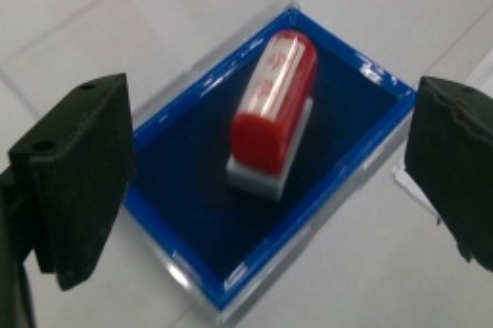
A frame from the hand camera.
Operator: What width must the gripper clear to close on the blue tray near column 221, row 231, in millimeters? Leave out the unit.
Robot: 82
